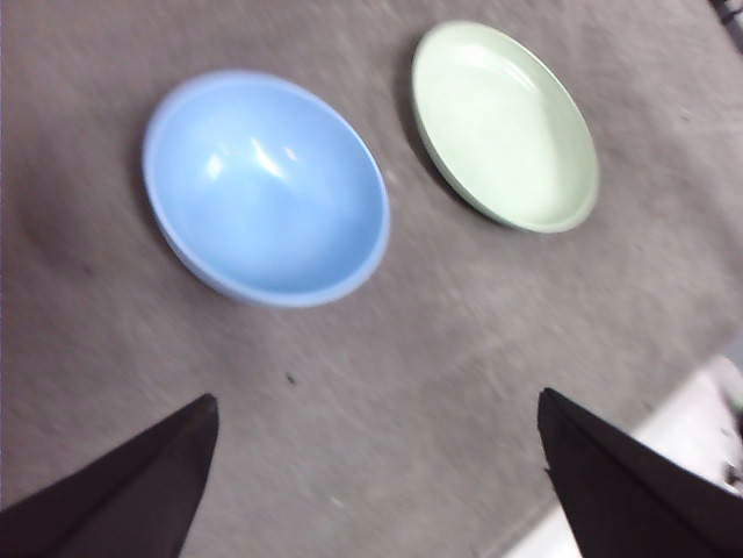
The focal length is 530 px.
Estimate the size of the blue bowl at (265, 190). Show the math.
Actual span ≈ 13.8 cm
Edges: (226, 71), (304, 306)
Span in pixels = √((304 - 226)² + (306 - 71)²) = 248 px
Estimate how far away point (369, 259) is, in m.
0.309
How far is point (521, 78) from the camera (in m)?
0.516
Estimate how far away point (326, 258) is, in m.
0.327
